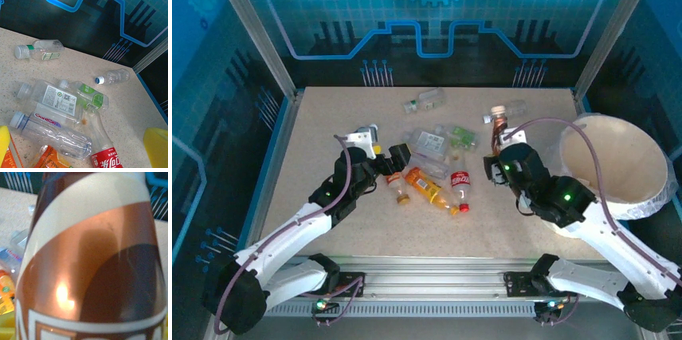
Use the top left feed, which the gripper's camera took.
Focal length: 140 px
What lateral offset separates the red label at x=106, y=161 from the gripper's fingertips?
6.8 cm right.
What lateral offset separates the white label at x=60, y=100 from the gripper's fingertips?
3.9 cm left.
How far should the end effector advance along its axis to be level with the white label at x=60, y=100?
About 21.6 cm.
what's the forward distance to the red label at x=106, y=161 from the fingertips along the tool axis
About 11.8 cm.
